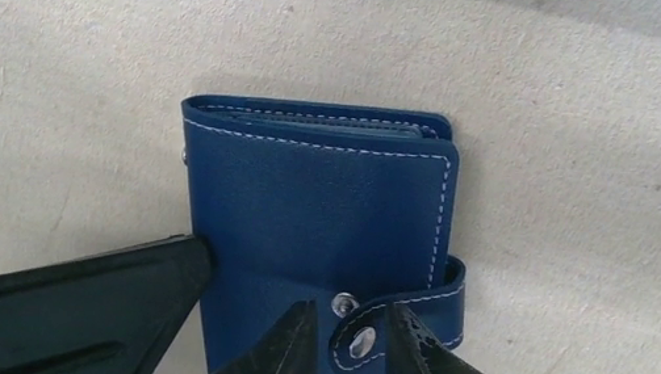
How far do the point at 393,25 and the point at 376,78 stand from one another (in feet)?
0.05

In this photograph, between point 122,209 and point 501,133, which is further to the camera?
point 122,209

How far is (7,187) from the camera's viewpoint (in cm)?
20.2

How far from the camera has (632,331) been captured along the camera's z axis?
161 millimetres

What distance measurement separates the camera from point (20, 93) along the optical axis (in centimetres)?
18.4

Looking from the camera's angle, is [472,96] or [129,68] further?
[129,68]

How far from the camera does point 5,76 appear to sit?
0.600 feet

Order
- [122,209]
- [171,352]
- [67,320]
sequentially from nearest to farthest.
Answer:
[67,320]
[122,209]
[171,352]

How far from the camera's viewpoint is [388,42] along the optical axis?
0.482 ft

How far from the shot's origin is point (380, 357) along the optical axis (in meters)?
0.17

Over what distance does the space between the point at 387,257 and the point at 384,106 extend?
4.1 cm

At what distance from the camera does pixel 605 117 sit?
0.458 feet

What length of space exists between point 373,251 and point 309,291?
0.02 m

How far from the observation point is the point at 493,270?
0.17 meters

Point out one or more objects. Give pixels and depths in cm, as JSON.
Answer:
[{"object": "navy card holder", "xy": [316, 205], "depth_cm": 15.2}]

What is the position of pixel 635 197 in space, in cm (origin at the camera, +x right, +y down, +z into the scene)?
(8.0, 0.3, 14.5)

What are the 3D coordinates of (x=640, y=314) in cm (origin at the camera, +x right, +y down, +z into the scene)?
(8.9, 3.7, 15.8)
